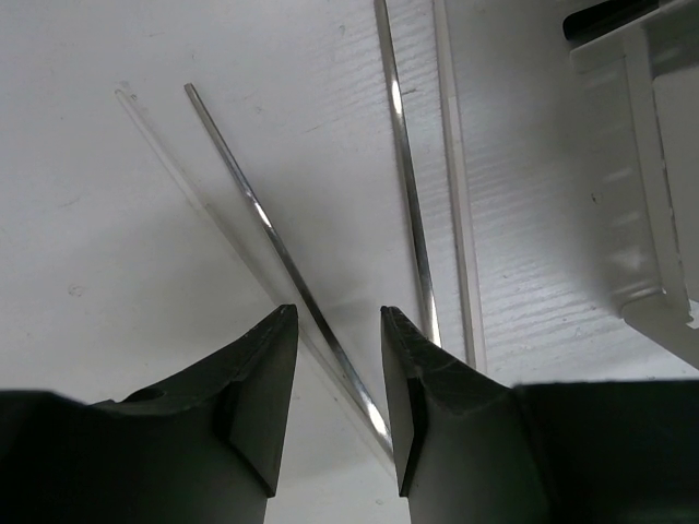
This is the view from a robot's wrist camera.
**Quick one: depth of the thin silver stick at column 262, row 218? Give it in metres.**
0.164 metres.

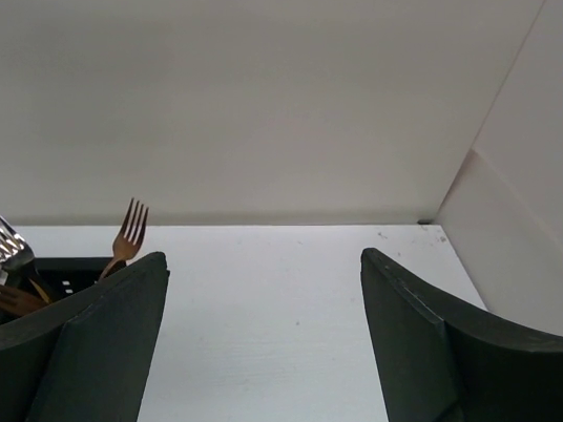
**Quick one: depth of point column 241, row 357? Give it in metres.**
0.472 metres.

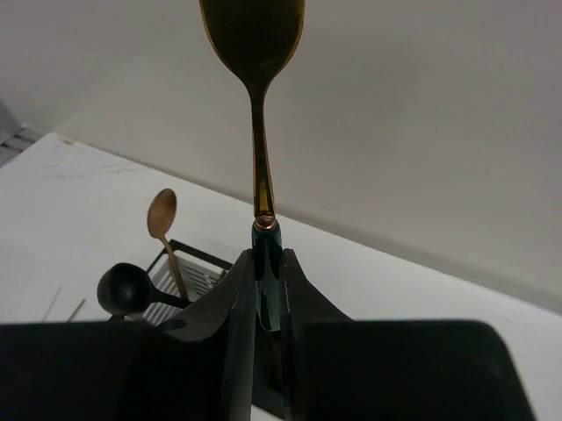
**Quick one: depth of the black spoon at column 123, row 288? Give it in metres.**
0.303 metres.

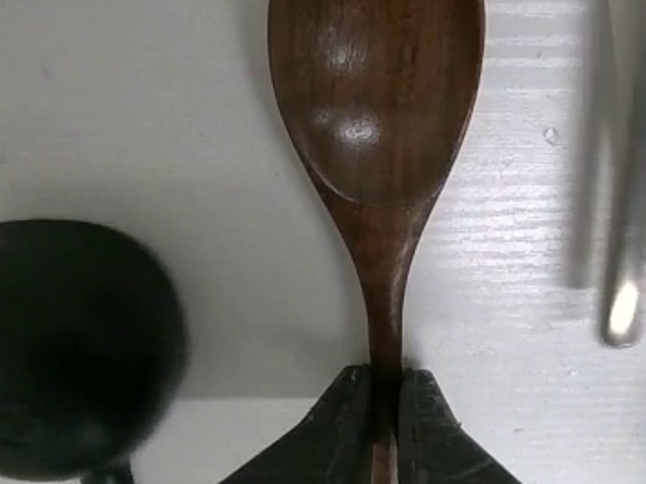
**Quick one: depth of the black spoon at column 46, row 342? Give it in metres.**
0.124 metres.

